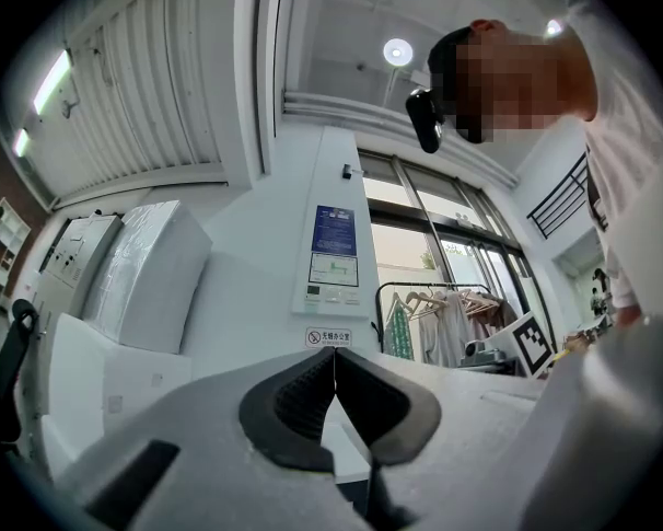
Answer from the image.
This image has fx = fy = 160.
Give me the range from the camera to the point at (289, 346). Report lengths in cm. 78.5
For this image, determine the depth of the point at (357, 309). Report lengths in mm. 899
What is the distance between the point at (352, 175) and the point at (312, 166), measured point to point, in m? 0.455
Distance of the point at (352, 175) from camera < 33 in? nope
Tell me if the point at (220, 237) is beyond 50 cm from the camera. yep
